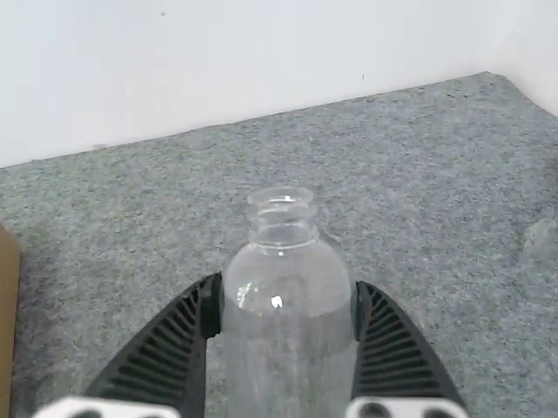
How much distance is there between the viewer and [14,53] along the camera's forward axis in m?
0.364

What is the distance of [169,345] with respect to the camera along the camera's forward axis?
3.76 inches

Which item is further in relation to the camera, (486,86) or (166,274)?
(486,86)

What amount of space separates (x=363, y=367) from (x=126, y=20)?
0.397m

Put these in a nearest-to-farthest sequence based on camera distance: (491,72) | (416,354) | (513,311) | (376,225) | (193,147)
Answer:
(416,354) → (513,311) → (376,225) → (193,147) → (491,72)

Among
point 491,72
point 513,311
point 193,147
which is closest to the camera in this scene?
point 513,311

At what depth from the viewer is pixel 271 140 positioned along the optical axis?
443mm

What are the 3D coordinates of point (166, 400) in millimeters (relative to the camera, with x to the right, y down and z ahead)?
(-25, 39, 82)

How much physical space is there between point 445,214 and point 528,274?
8.0 cm

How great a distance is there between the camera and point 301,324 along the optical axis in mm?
117

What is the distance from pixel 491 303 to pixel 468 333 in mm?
33

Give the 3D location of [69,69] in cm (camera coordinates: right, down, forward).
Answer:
(-21.4, -13.9, 38.8)

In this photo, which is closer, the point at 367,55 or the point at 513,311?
the point at 513,311

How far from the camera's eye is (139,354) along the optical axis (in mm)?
90

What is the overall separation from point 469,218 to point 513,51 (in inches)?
11.26

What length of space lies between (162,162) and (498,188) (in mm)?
338

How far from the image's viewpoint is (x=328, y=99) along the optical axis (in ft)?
1.617

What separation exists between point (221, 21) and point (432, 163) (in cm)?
26.0

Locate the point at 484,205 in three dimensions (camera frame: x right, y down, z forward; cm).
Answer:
(17.8, -0.4, 35.6)

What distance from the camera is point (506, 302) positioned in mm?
286

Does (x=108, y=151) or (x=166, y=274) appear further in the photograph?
(x=108, y=151)

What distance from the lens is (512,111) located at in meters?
0.463

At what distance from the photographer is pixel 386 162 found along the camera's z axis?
40.5 cm
